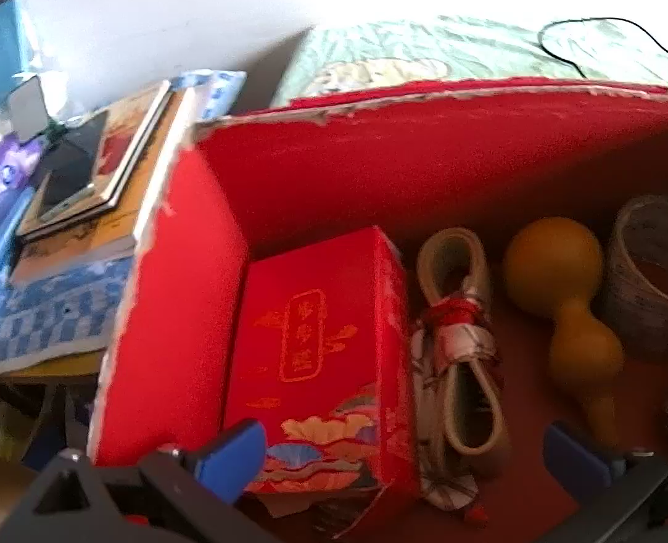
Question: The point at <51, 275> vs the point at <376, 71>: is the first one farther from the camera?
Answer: No

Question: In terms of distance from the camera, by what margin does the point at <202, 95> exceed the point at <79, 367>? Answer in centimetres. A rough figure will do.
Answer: The point at <202, 95> is farther by 19 cm.

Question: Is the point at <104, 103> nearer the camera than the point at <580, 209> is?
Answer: No

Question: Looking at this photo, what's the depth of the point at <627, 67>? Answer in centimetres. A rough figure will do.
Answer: Roughly 40 cm from the viewpoint.

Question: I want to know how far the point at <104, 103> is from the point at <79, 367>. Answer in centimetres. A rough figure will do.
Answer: approx 52 cm

